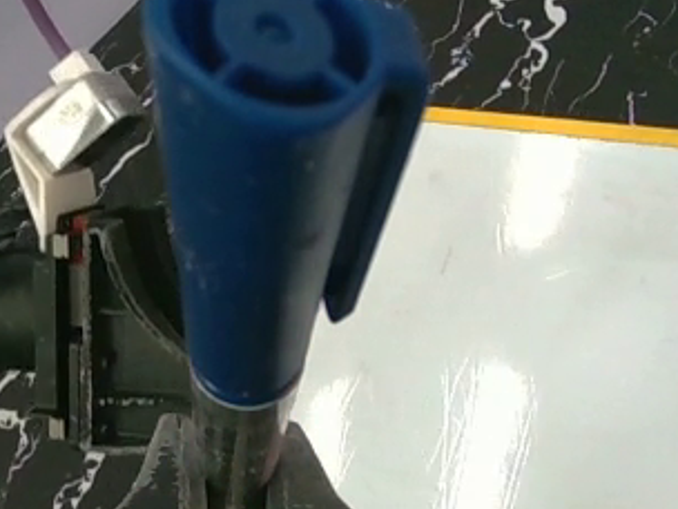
**Question:** Of the spot at (x=206, y=353) and the spot at (x=233, y=45), which lies nearer to the camera?
**Answer:** the spot at (x=233, y=45)

**Question:** Relative to the camera, is the spot at (x=353, y=487) nearer than the spot at (x=248, y=280)?
**Answer:** no

**Question:** What's the camera depth reading for the spot at (x=108, y=391)? No need to be exact. Don't use digits.
**Answer:** thirty-five centimetres

**Question:** Tell me the distance between the spot at (x=233, y=45) and the spot at (x=108, y=391). No need to be exact. Don't use digits.
**Answer:** thirty-three centimetres

**Question:** Distance of the spot at (x=54, y=264) from the lens? No need to be exact. Don't use digits.
**Answer:** thirty-five centimetres

**Question:** please estimate depth for the spot at (x=161, y=335)
No need to be exact. Don't use digits.
**Answer:** thirty-five centimetres

